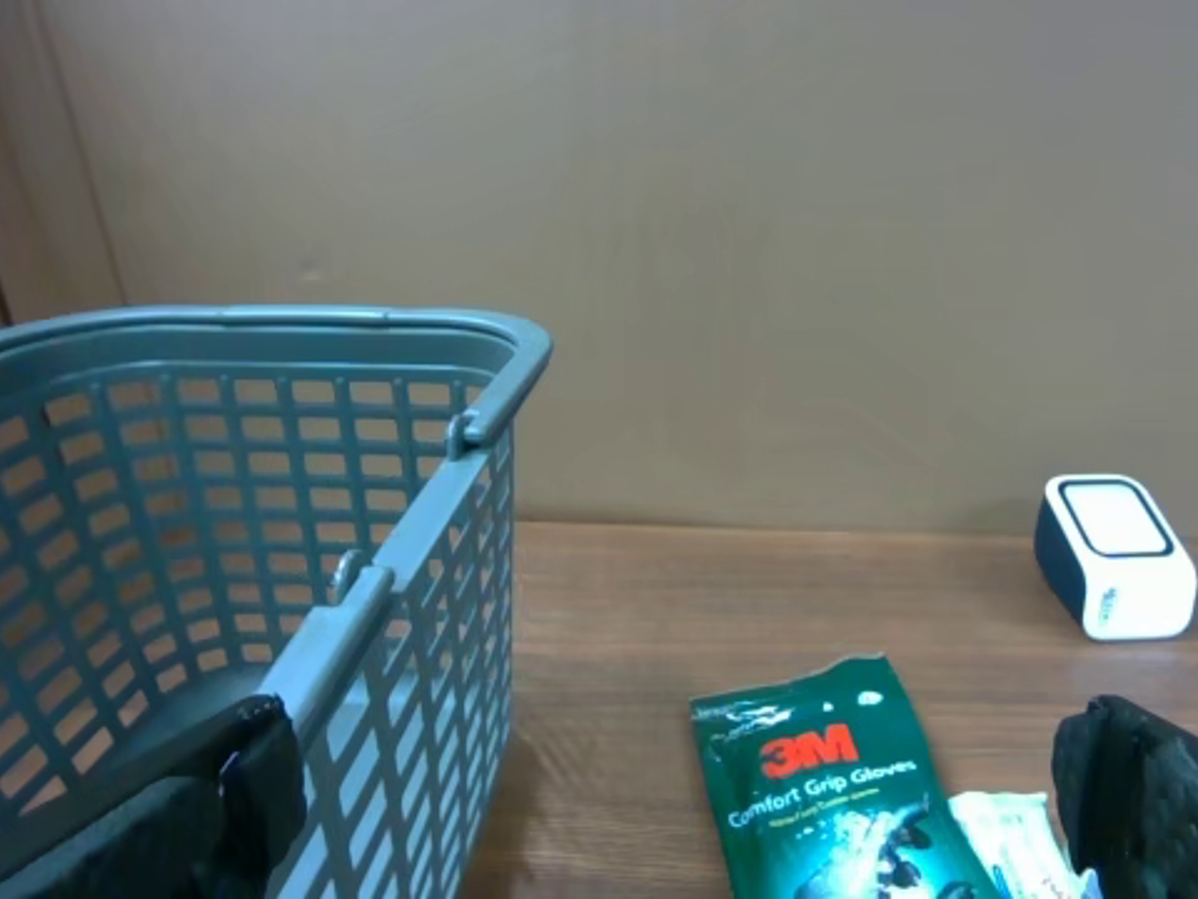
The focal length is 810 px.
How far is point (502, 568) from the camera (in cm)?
39.9
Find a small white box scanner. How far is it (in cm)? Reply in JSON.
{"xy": [1106, 548], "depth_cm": 63.1}
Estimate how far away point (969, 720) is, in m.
0.55
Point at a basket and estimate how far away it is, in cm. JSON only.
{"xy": [165, 463], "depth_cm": 50.6}
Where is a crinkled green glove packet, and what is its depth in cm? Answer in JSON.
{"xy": [834, 825], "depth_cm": 43.8}
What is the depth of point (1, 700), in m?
0.43
